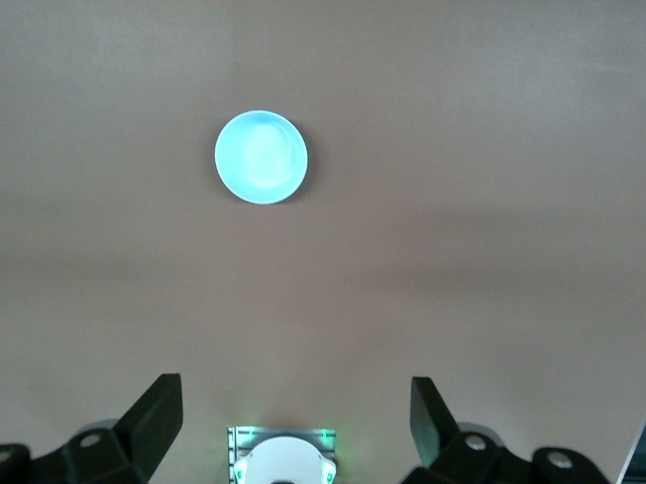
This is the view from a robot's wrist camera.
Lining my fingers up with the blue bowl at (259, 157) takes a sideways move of 7.7 centimeters to the left.
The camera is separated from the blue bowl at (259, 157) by 54.7 centimeters.
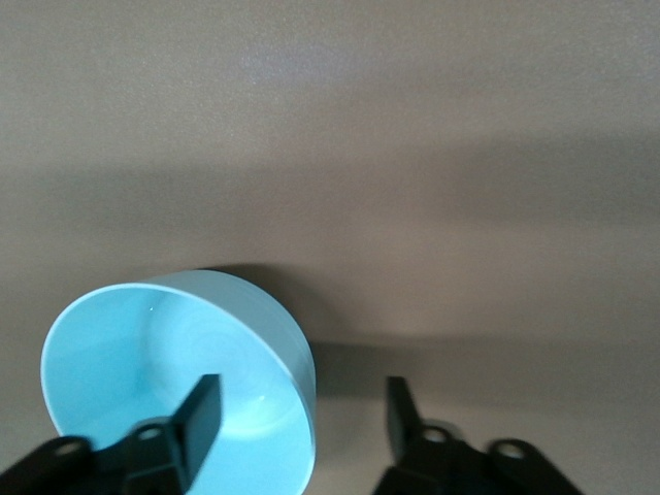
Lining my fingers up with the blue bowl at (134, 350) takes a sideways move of 8.7 centimeters to the left.
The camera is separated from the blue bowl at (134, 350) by 19.7 centimeters.
